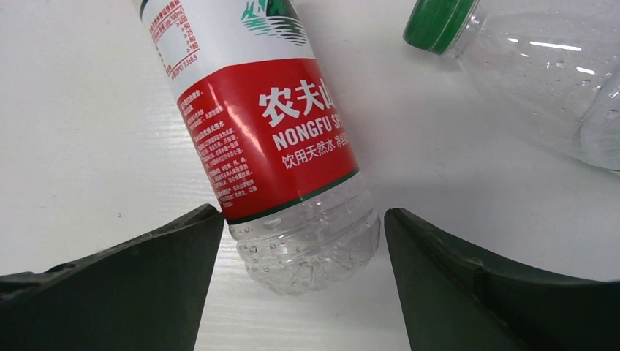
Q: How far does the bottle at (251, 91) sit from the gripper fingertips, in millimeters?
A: 63 millimeters
